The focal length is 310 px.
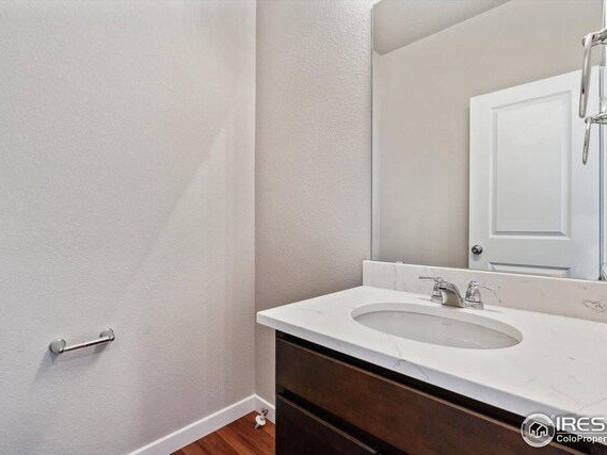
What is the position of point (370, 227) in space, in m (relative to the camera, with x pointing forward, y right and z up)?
(1.40, 0.30, 0.00)

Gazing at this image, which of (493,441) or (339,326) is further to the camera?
(339,326)

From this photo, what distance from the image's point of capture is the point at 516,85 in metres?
1.04

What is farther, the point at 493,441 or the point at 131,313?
the point at 131,313

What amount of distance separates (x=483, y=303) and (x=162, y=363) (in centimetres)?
134

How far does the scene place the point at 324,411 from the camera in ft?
2.72

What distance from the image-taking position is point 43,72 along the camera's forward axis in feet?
3.67

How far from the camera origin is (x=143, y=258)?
1355 millimetres

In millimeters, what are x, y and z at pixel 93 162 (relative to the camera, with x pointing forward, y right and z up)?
(1225, -809, 251)

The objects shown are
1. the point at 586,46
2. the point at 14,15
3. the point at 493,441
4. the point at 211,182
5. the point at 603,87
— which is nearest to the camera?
the point at 493,441

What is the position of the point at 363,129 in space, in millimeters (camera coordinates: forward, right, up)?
(1398, 269, 441)

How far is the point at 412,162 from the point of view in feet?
4.28

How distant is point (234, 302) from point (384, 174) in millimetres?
1015

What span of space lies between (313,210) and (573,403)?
1152 millimetres

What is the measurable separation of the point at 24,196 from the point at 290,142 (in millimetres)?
1073

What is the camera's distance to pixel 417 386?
634 mm

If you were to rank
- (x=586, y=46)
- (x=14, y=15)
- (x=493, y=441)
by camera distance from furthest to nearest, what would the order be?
(x=14, y=15)
(x=586, y=46)
(x=493, y=441)

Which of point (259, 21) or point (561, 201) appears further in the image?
point (259, 21)

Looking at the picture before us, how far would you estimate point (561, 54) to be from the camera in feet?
3.14

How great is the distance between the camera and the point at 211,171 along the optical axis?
157cm

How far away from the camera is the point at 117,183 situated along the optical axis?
1284 mm

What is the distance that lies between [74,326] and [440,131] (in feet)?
5.22

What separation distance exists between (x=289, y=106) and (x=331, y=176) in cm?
46
